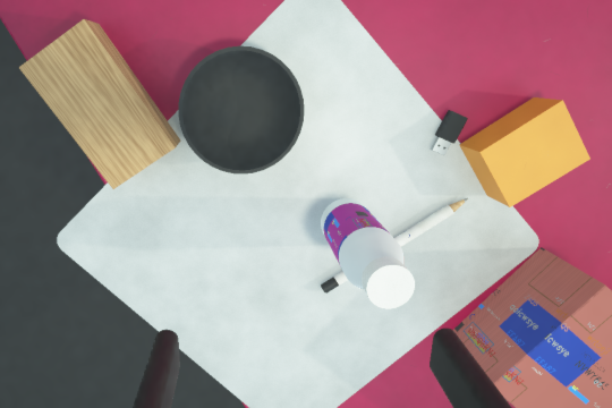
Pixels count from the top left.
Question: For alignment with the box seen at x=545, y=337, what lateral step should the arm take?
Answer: Roughly 21.5 cm right.

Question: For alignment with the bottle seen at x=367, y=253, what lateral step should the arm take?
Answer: Roughly 6.2 cm right.

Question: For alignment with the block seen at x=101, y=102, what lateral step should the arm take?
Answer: Roughly 12.4 cm left.

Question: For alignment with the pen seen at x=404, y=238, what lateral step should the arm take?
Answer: Roughly 12.0 cm right.

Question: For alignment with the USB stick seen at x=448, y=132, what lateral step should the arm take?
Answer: Roughly 14.8 cm right.

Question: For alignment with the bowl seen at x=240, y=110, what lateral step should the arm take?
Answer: Roughly 2.3 cm left.

